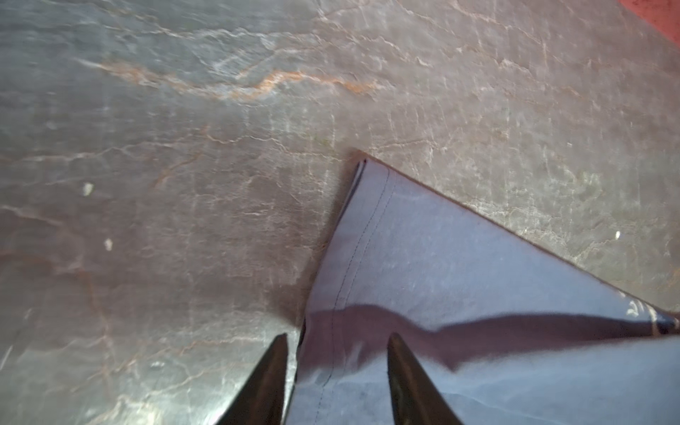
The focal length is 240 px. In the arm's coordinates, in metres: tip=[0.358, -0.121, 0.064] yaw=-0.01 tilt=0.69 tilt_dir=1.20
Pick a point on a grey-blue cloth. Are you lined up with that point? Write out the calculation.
Grey-blue cloth: pixel (534, 346)
Spot straight below the gripper: (309, 315)
Offset right in the image ≈ 0.176 m
Offset up in the image ≈ -0.031 m
Image right, in the arm's axes = (cos(yaw), sin(yaw)) = (cos(-0.01), sin(-0.01)) = (1.000, -0.010)
Image up, in the arm's axes = (-sin(yaw), cos(yaw)) = (0.010, 1.000)
Move = offset right × image right + offset up × image up = 0.176 × (1.000, -0.010) + (-0.031) × (0.010, 1.000) = (0.176, -0.033) m
New position = tip + move = (0.358, -0.121) + (0.176, -0.033) = (0.534, -0.154) m
Distance to move = √(0.176² + (-0.033)²) = 0.179 m
Lined up (within 0.02 m)? 0.179 ≥ 0.02, so no
